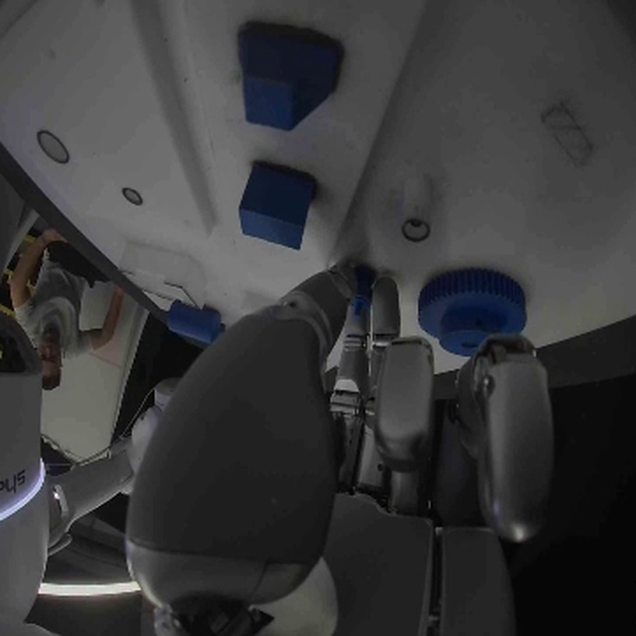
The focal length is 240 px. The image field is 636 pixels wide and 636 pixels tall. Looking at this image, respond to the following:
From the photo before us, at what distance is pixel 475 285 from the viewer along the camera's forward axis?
0.323 ft

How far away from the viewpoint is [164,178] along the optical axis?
85 millimetres

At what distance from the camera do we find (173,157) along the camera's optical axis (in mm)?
75

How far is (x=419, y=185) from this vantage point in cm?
7.4

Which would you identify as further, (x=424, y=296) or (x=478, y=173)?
(x=424, y=296)

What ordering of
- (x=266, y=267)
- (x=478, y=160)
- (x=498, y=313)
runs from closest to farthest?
(x=478, y=160), (x=498, y=313), (x=266, y=267)

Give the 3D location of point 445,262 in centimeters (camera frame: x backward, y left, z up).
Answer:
(-10.5, -6.1, 2.3)

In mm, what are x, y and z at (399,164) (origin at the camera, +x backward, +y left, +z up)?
(-72, -27, 42)

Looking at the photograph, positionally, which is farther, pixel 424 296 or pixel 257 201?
pixel 424 296

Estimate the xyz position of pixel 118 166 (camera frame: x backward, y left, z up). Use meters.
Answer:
(-0.077, 0.088, 0.058)

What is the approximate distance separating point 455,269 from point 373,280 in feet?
0.146

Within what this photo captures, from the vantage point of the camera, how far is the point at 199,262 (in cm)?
16.9

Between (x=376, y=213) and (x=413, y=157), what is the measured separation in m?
0.028

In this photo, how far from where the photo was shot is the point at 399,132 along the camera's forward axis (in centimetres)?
6.3

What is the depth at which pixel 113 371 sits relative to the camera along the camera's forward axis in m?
1.085

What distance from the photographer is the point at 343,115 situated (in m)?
0.056

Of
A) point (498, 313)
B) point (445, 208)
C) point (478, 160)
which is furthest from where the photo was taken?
point (498, 313)

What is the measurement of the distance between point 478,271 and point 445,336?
0.036 meters

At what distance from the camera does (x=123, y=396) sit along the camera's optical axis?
1.085m

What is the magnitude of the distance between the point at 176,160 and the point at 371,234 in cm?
8.6

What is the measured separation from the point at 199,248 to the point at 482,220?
0.161m
